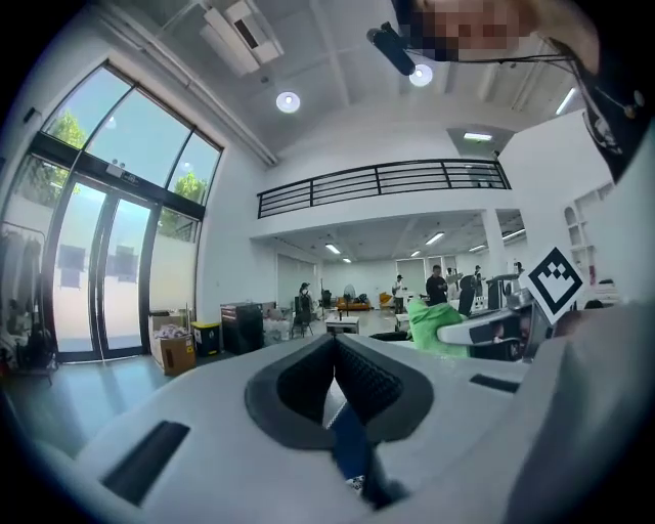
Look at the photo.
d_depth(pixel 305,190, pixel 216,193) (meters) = 0.78
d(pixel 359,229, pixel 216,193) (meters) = 3.41
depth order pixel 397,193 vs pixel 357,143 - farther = pixel 357,143
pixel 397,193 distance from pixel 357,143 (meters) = 1.84
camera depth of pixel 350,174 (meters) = 3.16
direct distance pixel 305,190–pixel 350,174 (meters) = 1.10
